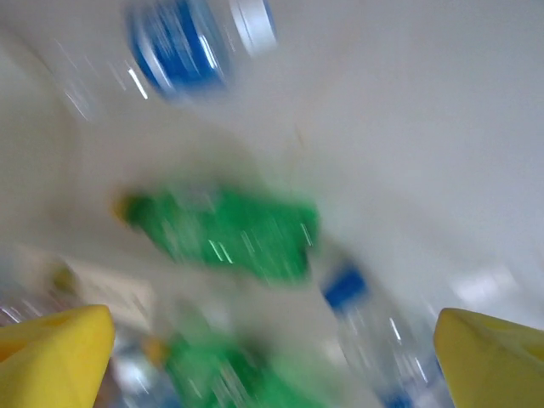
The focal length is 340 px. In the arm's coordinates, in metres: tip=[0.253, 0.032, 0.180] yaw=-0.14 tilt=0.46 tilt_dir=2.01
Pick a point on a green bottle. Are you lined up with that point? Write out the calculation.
Green bottle: at (230, 230)
Spot straight below the gripper: (331, 229)
Offset right in the image ~ -0.058 m
Offset up in the image ~ 0.006 m
Image right, in the arm's axes = (cos(yaw), sin(yaw)) = (cos(-0.14), sin(-0.14)) = (0.990, -0.140)
Image up, in the arm's axes = (-sin(yaw), cos(yaw)) = (0.140, 0.990)
Move = offset right * image right + offset up * image up = -0.058 * (0.990, -0.140) + 0.006 * (0.140, 0.990) = (-0.057, 0.014) m
Goal = tip + move = (0.253, 0.032) + (-0.057, 0.014) = (0.196, 0.046) m
Length of the move = sqrt((-0.057)**2 + 0.014**2) = 0.059 m
Lined up (within 0.02 m)? 0.059 >= 0.02, so no
